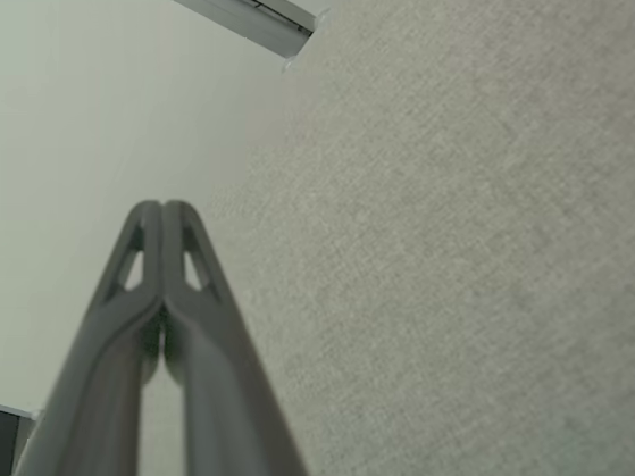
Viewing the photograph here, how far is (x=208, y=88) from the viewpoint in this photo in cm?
71.2

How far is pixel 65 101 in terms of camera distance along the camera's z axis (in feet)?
2.22

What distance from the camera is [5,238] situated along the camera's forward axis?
2.694 ft

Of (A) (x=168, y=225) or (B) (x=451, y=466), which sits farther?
(B) (x=451, y=466)

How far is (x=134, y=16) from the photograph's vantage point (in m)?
0.62

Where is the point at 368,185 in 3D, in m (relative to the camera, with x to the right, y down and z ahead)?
(0.022, -0.024, 0.266)

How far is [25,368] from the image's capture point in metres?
1.07

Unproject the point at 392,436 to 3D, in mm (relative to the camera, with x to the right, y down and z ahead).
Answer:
(24, 68, 211)

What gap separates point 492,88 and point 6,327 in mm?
1017

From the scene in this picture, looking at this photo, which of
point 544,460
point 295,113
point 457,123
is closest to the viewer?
point 544,460

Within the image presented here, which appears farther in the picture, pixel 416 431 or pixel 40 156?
pixel 40 156

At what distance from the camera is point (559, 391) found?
17.5cm

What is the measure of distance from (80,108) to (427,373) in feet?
2.07

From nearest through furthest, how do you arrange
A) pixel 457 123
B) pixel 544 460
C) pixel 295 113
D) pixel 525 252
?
1. pixel 544 460
2. pixel 525 252
3. pixel 457 123
4. pixel 295 113

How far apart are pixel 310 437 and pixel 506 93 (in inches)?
6.00

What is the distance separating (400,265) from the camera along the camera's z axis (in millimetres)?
233

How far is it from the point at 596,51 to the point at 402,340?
114mm

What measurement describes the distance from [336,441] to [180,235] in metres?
0.16

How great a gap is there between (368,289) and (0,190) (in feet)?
2.34

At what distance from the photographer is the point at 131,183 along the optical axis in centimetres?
79.3

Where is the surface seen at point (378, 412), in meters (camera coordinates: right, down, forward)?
(0.020, 0.062, 0.218)

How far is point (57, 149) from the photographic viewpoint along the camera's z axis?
727mm

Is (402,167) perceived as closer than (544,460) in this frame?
No
